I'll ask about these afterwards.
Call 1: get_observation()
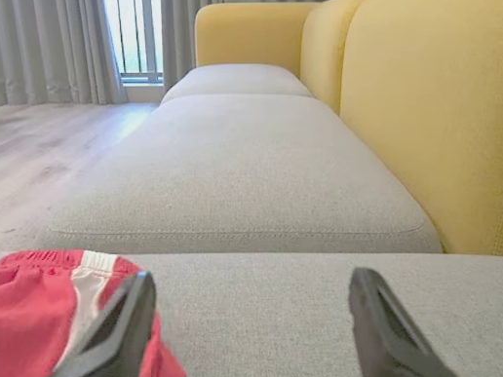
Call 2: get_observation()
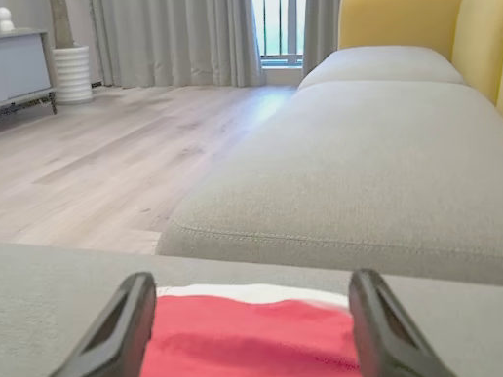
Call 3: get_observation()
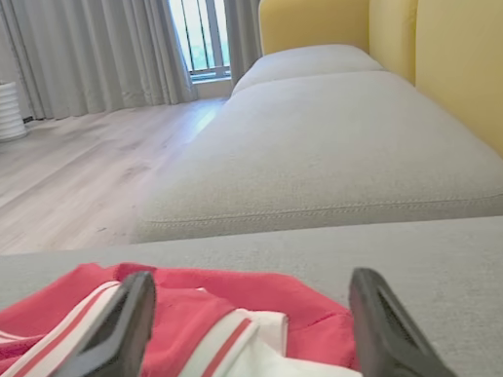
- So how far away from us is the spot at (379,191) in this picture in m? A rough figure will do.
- 0.6 m
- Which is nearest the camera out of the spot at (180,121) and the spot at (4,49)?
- the spot at (180,121)
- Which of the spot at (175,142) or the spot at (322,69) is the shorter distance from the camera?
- the spot at (322,69)
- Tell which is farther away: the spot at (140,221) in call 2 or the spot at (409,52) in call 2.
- the spot at (409,52) in call 2
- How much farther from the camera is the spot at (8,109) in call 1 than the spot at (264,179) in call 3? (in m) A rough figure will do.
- 2.8 m
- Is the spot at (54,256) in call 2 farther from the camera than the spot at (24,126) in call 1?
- nope
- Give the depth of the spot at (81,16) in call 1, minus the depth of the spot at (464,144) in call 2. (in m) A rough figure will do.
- 2.8 m
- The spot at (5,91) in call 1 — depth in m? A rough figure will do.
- 3.7 m
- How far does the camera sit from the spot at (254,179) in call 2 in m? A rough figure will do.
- 0.7 m
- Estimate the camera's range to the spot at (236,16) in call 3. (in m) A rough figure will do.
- 3.6 m
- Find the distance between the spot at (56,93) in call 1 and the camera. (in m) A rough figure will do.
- 3.7 m
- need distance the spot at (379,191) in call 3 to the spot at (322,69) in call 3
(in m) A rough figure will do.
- 1.2 m
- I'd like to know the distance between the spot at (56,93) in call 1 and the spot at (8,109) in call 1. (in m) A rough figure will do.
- 0.4 m
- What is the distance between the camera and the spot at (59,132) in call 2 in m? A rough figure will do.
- 2.6 m
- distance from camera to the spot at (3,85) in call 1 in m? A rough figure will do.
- 3.7 m
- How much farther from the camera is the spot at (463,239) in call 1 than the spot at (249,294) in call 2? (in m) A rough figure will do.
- 0.3 m
